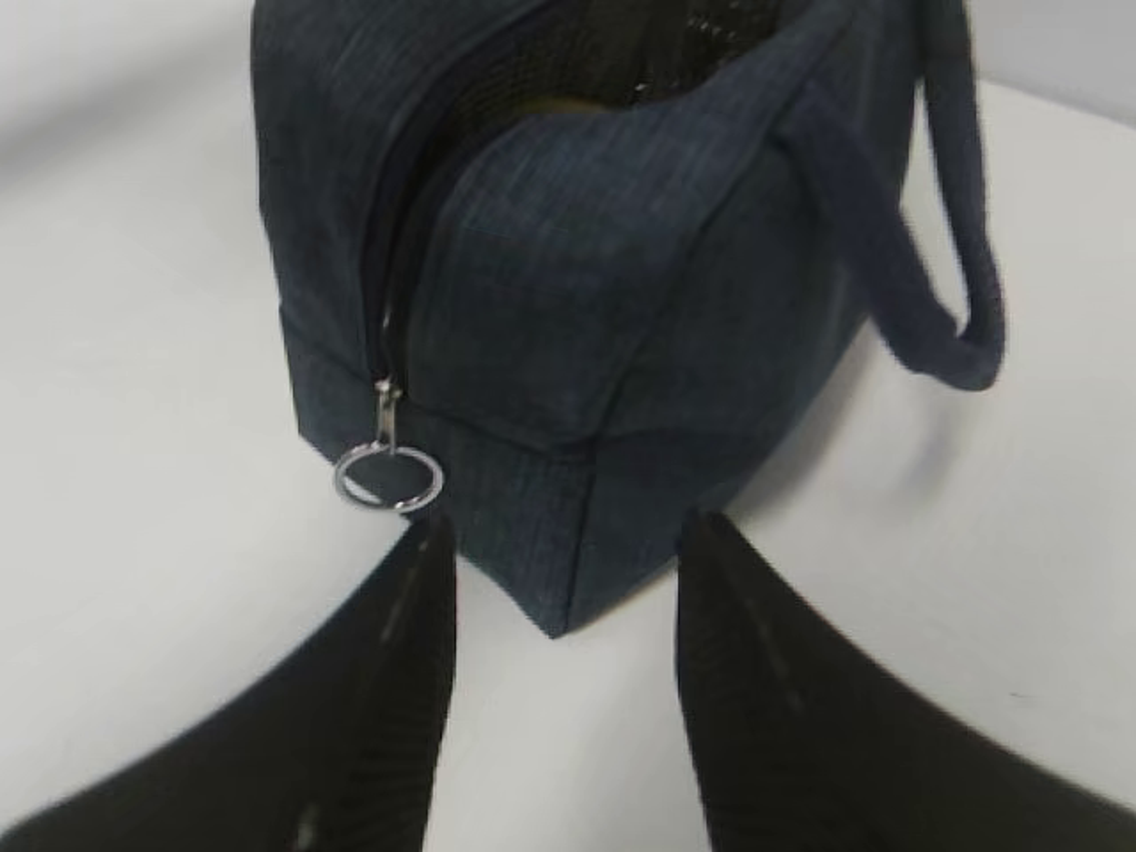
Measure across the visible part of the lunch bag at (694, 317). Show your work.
Actual size ≈ 20.5 cm
Opposite edges: (283, 317), (1001, 317)
Apparent size = 1001 - 283 = 718 px
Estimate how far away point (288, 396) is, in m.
0.354
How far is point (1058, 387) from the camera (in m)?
0.346
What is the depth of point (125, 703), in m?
0.273
